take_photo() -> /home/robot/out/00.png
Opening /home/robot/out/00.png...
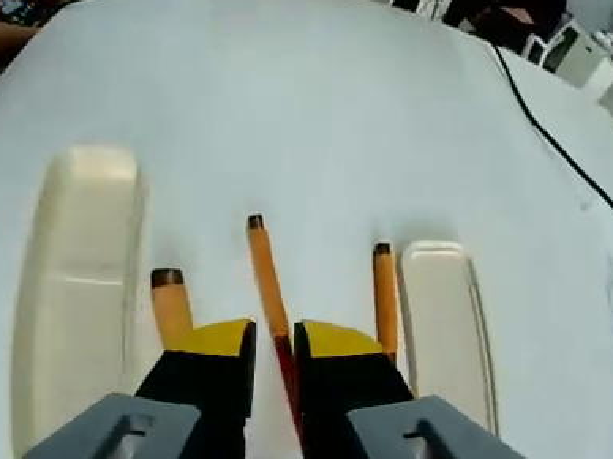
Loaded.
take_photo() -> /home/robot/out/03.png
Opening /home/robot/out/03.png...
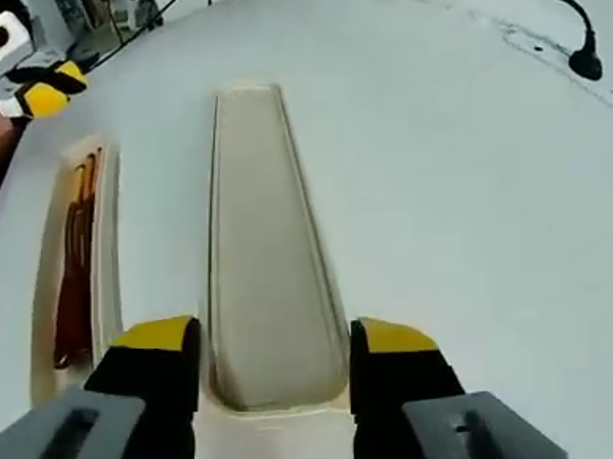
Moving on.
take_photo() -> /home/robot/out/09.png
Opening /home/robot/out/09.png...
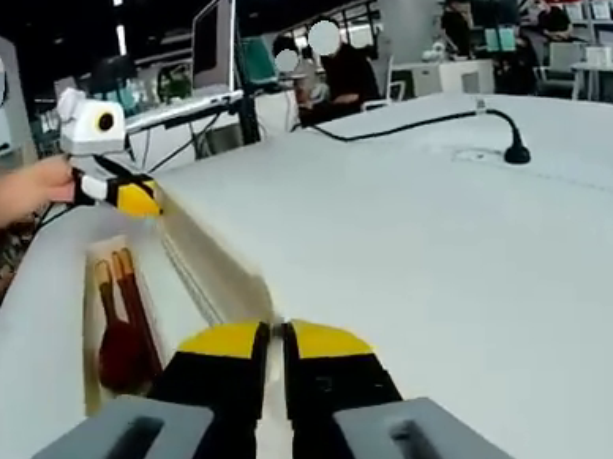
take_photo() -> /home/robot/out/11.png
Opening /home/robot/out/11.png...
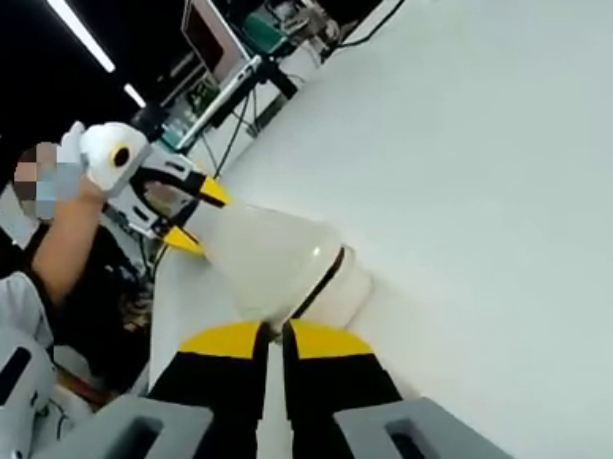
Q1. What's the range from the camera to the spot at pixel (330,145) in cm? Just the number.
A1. 31.7

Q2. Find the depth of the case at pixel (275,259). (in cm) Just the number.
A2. 14.8

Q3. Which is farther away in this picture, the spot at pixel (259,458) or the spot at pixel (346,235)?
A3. spot at pixel (346,235)

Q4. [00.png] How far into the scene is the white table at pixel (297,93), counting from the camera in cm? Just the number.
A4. 23.4

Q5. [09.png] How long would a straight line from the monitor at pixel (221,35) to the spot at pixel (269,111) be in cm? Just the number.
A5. 142.5

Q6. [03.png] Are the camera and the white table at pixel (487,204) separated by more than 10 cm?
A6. Yes.

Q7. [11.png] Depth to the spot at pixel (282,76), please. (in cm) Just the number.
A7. 83.0

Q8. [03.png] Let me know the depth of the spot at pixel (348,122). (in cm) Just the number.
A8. 21.7

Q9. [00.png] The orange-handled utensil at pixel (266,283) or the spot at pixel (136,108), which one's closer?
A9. orange-handled utensil at pixel (266,283)

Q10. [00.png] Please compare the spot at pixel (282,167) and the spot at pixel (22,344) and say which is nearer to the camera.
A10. spot at pixel (22,344)

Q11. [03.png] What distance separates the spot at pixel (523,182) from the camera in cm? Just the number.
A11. 16.2

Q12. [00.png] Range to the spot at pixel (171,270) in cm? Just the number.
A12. 14.4

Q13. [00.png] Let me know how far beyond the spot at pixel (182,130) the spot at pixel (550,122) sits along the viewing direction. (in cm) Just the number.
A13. 17.3

